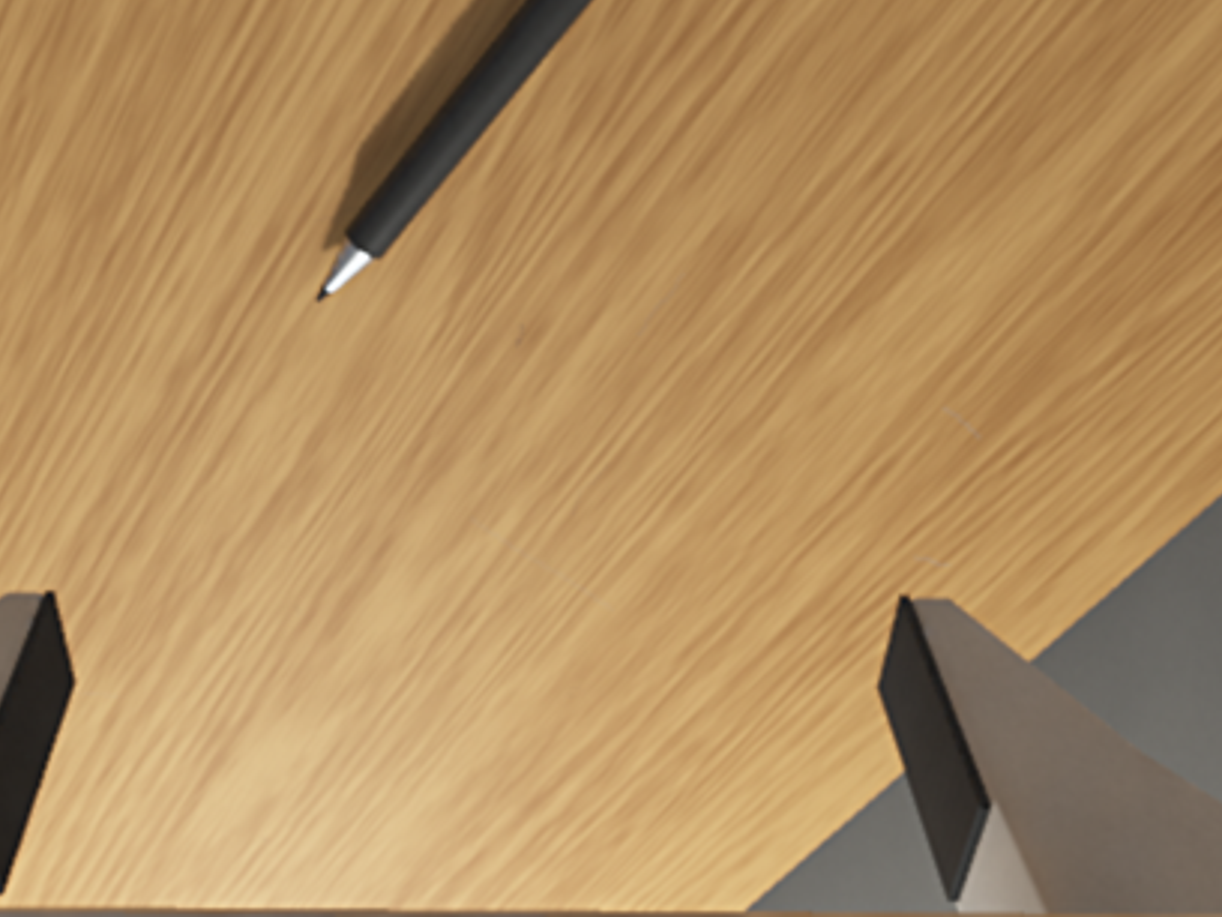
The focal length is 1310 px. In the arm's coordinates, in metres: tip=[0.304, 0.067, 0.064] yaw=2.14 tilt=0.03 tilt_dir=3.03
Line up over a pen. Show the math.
Pen: at (519, 49)
Where the gripper would land: (468, 233)
Error right in the image ≈ 0.007 m
Error up in the image ≈ 0.036 m
Image right, in the arm's axes = (cos(yaw), sin(yaw)) = (cos(2.14), sin(2.14)) = (-0.539, 0.842)
Image up, in the arm's axes = (-sin(yaw), cos(yaw)) = (-0.842, -0.539)
Move = error right · image right + error up · image up = 0.007 · (-0.539, 0.842) + 0.036 · (-0.842, -0.539) = (-0.034, -0.014) m
Target = tip + move = (0.304, 0.067) + (-0.034, -0.014) = (0.270, 0.053) m
Distance to move = √((-0.034)² + (-0.014)²) = 0.037 m
Already lined up (within 0.02 m)? 0.037 ≥ 0.02, so no
